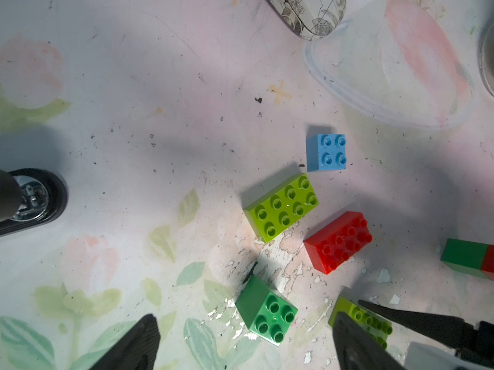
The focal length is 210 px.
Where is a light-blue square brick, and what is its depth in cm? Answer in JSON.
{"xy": [326, 152], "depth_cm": 19.8}
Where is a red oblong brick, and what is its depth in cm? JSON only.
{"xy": [337, 241], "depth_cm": 20.4}
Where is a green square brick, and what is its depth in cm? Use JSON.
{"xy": [267, 310], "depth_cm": 16.2}
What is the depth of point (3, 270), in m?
0.144
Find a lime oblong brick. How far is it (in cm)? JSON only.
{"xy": [282, 207], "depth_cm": 18.5}
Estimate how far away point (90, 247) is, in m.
0.159
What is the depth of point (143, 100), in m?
0.168
